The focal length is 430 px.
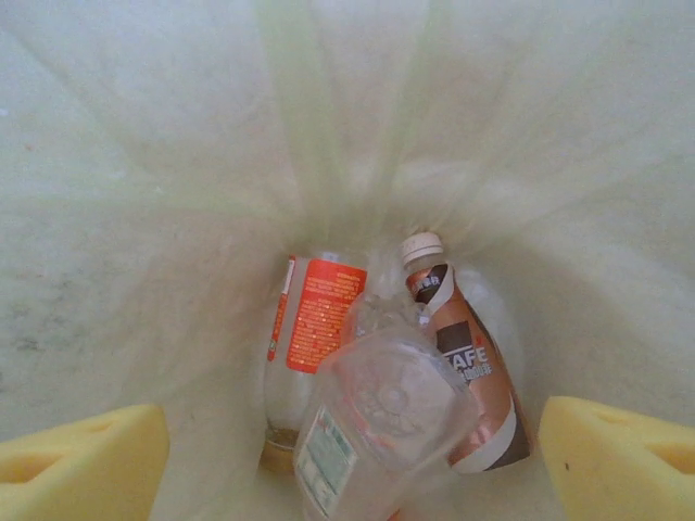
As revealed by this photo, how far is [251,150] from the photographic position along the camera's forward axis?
18.1cm

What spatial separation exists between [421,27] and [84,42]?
9.5 cm

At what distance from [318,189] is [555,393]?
0.20m

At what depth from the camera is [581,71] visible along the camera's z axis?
0.414 feet

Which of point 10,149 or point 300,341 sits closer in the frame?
point 10,149

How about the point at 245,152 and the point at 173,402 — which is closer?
the point at 245,152

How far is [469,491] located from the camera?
1.007 feet

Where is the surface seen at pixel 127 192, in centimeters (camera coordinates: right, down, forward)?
(-7.7, -2.4, 14.7)

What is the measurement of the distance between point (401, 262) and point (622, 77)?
0.22m

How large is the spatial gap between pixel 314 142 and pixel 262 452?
0.763ft

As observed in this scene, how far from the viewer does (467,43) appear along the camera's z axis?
135mm

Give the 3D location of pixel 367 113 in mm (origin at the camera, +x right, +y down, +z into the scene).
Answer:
(8, -63, 180)

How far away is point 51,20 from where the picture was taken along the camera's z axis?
9.6 cm

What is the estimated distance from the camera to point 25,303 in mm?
140

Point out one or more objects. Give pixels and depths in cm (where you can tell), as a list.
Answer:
- white cap (422, 248): 31.2 cm
- loose pale yellow-green bag liner (163, 163): 15.1 cm
- orange-red label (320, 315): 28.4 cm
- crushed clear bottle (380, 418)

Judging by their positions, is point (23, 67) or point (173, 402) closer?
point (23, 67)

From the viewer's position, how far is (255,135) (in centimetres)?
17.4

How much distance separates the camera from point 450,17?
0.13 m
